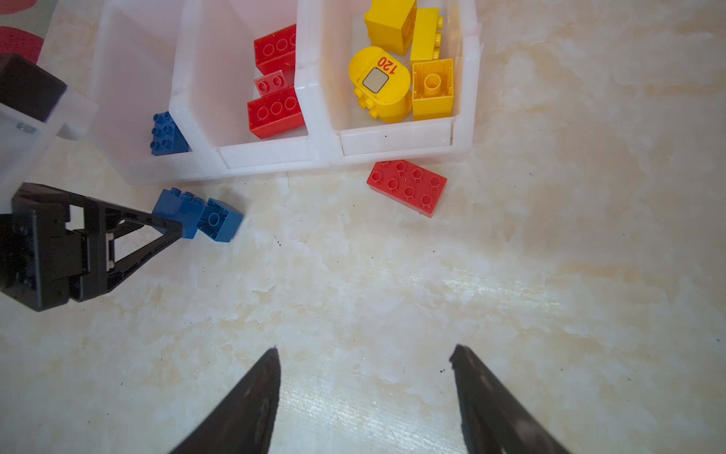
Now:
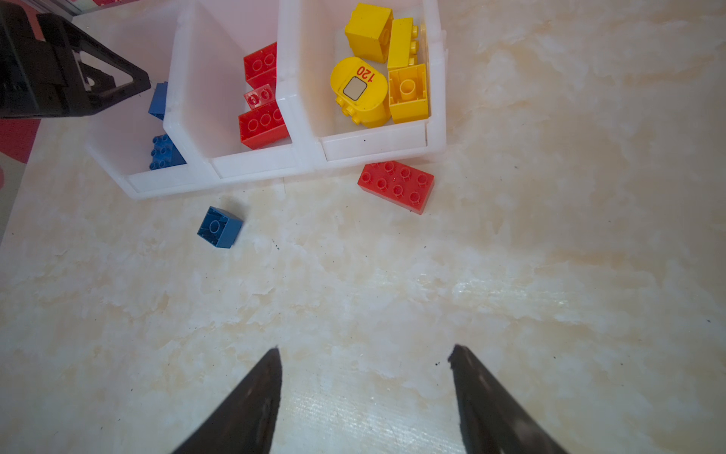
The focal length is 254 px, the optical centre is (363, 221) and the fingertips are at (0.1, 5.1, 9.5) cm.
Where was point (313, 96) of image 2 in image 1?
[331, 86]
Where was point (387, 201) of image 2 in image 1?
[397, 202]
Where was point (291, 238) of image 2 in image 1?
[294, 234]
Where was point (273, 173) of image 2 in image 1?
[283, 166]
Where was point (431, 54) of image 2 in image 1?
[465, 48]
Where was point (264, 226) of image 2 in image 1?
[265, 221]
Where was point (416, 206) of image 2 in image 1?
[427, 209]
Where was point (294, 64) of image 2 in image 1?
[315, 51]
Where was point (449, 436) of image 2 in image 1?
[452, 444]
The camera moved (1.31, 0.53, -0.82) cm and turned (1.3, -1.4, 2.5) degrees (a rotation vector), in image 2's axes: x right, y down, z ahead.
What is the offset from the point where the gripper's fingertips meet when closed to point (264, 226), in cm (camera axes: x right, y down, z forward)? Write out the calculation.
Match in image 1: (265, 221)
Lens distortion: small
With the camera's turn undone = (265, 221) rotated by (-1.3, 1.4, -2.5) degrees = (272, 231)
Disparity in x = 272 - 264 = 8 px, too small to triangulate
Estimated depth ≈ 28.3 cm
Right of the camera = (x - centre x) · depth / focal length = (264 - 363) · 28.3 / 254 = -11.0 cm
Down from the camera = (y - centre y) · depth / focal length = (226 - 221) · 28.3 / 254 = 0.6 cm
From the fingertips = (right, down, depth) - fingertips = (-11.0, 0.6, 28.3) - (0.1, 5.1, 9.5) = (-11.1, -4.5, 18.8) cm
Between the fingers? no
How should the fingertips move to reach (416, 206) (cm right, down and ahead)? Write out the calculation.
Match in image 1: (427, 209)
Lens distortion: small
With the camera's turn undone = (427, 209) rotated by (-1.3, 1.4, -2.5) degrees = (433, 212)
Disparity in x = 433 - 416 = 17 px
Pixels from centre = 433 - 363 = 70 px
Depth = (focal length · move right - pixels from centre · move ahead) / disparity = (254 · 1.31 - 70 · (-0.82)) / 17 = (332.74 - (-57.4)) / 17 = 390.14 / 17 = 22.9 cm
Right of the camera = (x - centre x) · depth / focal length = (416 - 363) · 22.9 / 254 = 4.8 cm
Down from the camera = (y - centre y) · depth / focal length = (206 - 221) · 22.9 / 254 = -1.4 cm
From the fingertips = (right, down, depth) - fingertips = (4.8, -1.4, 22.9) - (0.1, 5.1, 9.5) = (4.7, -6.5, 13.4) cm
Between the fingers? no
